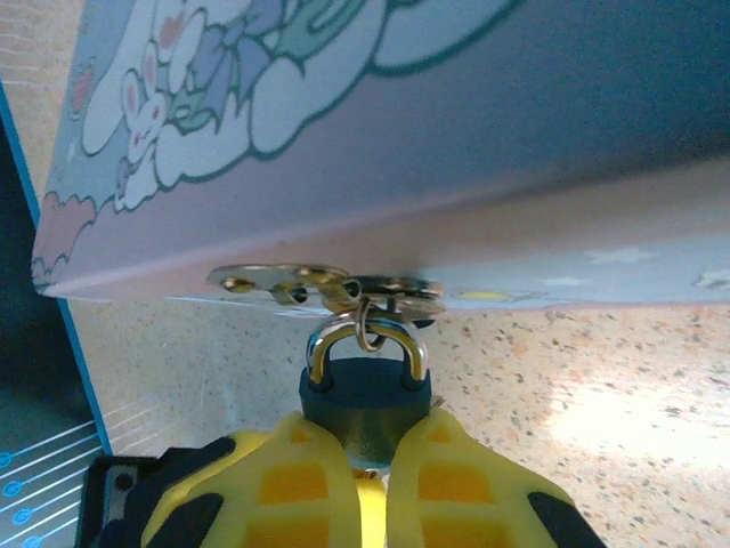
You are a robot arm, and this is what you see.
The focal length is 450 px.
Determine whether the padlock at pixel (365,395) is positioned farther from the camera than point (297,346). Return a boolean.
false

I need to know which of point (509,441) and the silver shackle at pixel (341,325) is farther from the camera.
Probably point (509,441).

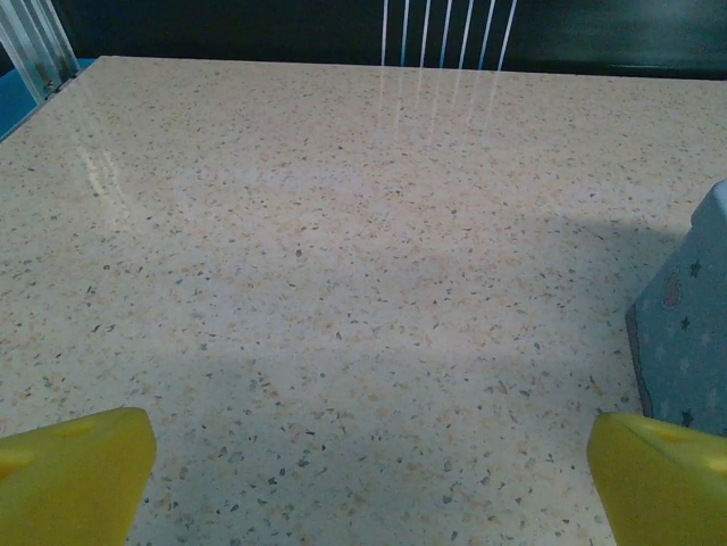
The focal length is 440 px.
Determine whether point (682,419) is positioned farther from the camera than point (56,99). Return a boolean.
false

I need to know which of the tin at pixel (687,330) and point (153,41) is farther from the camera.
Probably point (153,41).

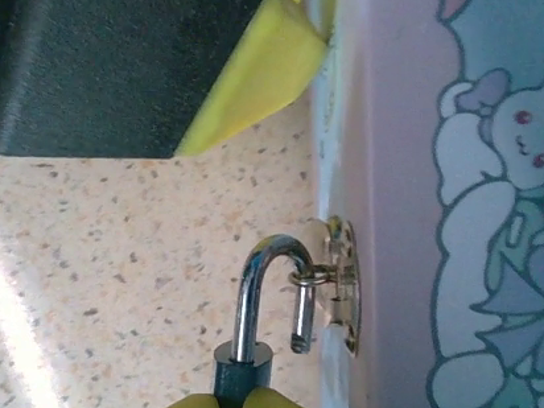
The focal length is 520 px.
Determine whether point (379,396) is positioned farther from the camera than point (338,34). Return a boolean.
false

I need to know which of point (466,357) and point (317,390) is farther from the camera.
Probably point (317,390).

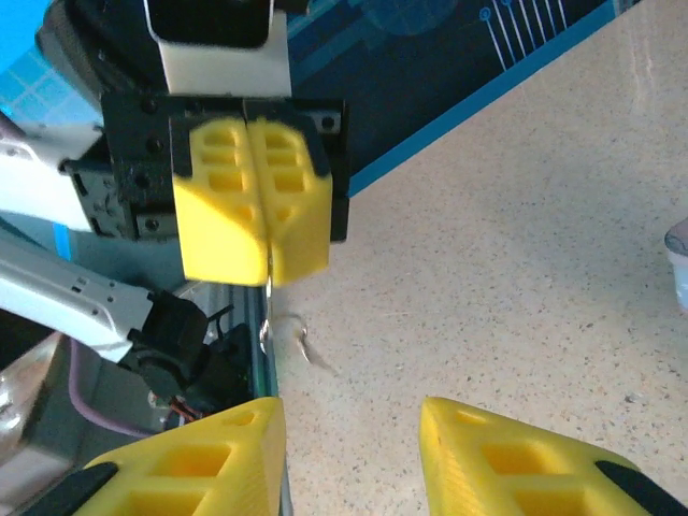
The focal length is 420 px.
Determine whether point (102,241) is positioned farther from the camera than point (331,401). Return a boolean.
true

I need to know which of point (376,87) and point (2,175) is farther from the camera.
Probably point (376,87).

